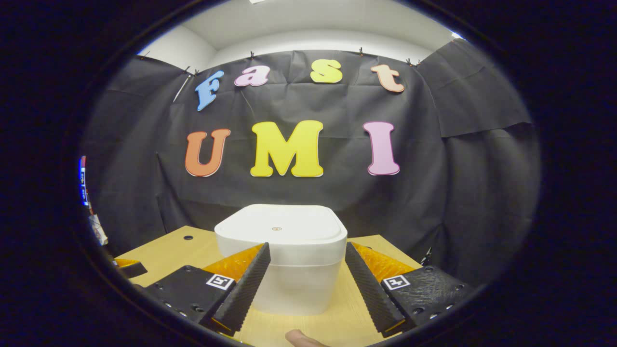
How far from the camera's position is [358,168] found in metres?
0.689

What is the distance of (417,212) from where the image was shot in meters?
0.685

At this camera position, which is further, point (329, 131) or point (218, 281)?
point (329, 131)

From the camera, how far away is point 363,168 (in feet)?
2.254

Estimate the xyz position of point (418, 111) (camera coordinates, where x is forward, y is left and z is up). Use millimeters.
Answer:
(647, -628, 445)

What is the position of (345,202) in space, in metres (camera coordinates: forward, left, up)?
(0.701, -0.166, -0.124)

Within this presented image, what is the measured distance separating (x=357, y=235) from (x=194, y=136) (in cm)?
111.9

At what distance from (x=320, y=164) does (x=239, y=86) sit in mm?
724

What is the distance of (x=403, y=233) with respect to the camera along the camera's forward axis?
702 mm

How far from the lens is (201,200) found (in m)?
0.680

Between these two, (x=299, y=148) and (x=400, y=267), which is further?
(x=299, y=148)

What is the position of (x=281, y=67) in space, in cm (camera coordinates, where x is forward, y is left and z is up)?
(70.4, 17.9, 78.4)

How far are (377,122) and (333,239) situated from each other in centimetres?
70.9

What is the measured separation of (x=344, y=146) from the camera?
70.0cm

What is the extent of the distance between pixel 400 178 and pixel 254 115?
0.834 meters

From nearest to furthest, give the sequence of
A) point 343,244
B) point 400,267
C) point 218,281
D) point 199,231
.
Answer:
1. point 218,281
2. point 400,267
3. point 343,244
4. point 199,231

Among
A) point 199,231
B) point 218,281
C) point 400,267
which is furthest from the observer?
point 199,231

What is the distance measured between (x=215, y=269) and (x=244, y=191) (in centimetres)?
67.1

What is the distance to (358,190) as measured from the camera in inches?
27.32

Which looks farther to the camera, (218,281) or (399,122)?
(399,122)

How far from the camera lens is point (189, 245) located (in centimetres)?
47.8

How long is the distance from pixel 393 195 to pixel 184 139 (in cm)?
124.1

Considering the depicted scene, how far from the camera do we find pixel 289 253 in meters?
0.176
